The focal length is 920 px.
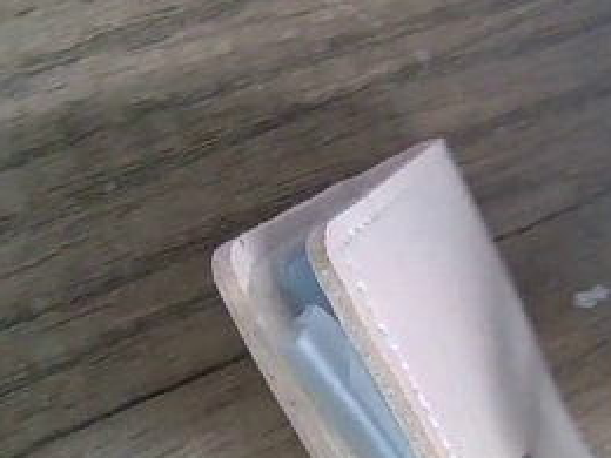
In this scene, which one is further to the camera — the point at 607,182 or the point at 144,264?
the point at 607,182

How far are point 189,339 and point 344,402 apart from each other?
0.06 m

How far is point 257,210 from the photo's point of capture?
0.17m

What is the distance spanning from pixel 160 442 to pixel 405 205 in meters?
0.06

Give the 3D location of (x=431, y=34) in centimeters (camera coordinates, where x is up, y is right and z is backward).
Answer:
(4.0, 2.6, -19.0)

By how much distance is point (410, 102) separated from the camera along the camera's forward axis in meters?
0.19

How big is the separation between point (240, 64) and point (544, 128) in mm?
67

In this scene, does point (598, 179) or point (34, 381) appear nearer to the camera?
point (34, 381)

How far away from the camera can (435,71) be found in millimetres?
189

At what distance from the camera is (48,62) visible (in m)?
0.16

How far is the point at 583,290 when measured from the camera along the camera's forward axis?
195mm

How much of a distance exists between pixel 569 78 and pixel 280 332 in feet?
0.38

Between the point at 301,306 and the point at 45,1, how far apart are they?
0.08 m

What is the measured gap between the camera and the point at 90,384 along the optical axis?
159 millimetres

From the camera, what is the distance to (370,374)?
0.11 metres

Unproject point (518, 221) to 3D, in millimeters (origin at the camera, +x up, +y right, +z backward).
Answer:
(2, 45, -192)

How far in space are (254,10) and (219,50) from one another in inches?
0.42

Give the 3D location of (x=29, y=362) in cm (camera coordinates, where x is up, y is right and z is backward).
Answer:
(-2.2, -4.4, -15.7)

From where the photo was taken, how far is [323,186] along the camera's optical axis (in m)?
0.18

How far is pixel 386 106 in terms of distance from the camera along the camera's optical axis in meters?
0.18
